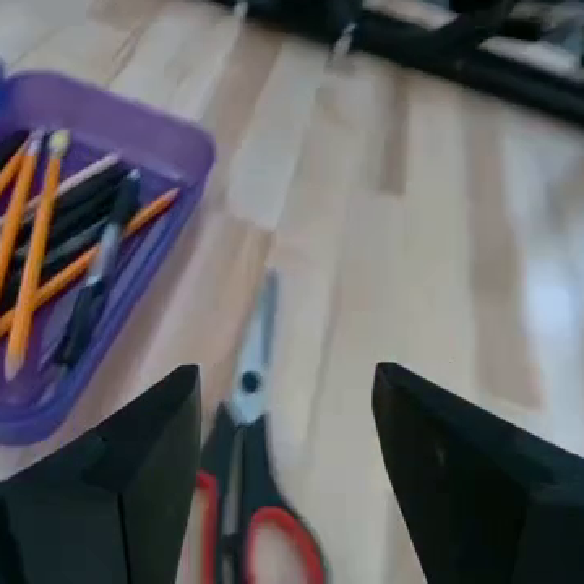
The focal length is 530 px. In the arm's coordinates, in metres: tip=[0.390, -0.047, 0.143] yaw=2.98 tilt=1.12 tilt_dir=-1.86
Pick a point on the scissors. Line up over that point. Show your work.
Scissors: at (265, 510)
Where the gripper would land: (184, 578)
Gap right in the image ~ 0.030 m
Gap up in the image ~ 0.025 m
Image right, in the arm's axes = (cos(yaw), sin(yaw)) = (cos(2.98), sin(2.98)) = (-0.987, 0.161)
Image up, in the arm's axes = (-sin(yaw), cos(yaw)) = (-0.161, -0.987)
Move = gap right * image right + gap up * image up = 0.030 * (-0.987, 0.161) + 0.025 * (-0.161, -0.987) = (-0.034, -0.020) m
New position = tip + move = (0.390, -0.047) + (-0.034, -0.020) = (0.356, -0.067) m
Length of the move = sqrt((-0.034)**2 + (-0.020)**2) = 0.039 m
Lined up before the move (within 0.02 m)? 0.039 >= 0.02, so no
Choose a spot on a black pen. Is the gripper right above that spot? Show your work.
Black pen: at (88, 309)
Where the gripper would land: (184, 578)
Gap right in the image ~ -0.060 m
Gap up in the image ~ 0.114 m
Image right, in the arm's axes = (cos(yaw), sin(yaw)) = (cos(2.98), sin(2.98)) = (-0.987, 0.161)
Image up, in the arm's axes = (-sin(yaw), cos(yaw)) = (-0.161, -0.987)
Move = gap right * image right + gap up * image up = -0.060 * (-0.987, 0.161) + 0.114 * (-0.161, -0.987) = (0.041, -0.122) m
New position = tip + move = (0.390, -0.047) + (0.041, -0.122) = (0.431, -0.169) m
Length of the move = sqrt(0.041**2 + (-0.122)**2) = 0.129 m
Lined up (within 0.02 m)? 0.129 >= 0.02, so no
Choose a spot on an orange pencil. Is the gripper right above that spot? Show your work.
Orange pencil: at (59, 138)
Where the gripper would land: (184, 578)
Gap right in the image ~ -0.104 m
Gap up in the image ~ 0.241 m
Image right, in the arm's axes = (cos(yaw), sin(yaw)) = (cos(2.98), sin(2.98)) = (-0.987, 0.161)
Image up, in the arm's axes = (-sin(yaw), cos(yaw)) = (-0.161, -0.987)
Move = gap right * image right + gap up * image up = -0.104 * (-0.987, 0.161) + 0.241 * (-0.161, -0.987) = (0.064, -0.255) m
New position = tip + move = (0.390, -0.047) + (0.064, -0.255) = (0.454, -0.302) m
Length of the move = sqrt(0.064**2 + (-0.255)**2) = 0.263 m
Lined up (within 0.02 m)? 0.263 >= 0.02, so no
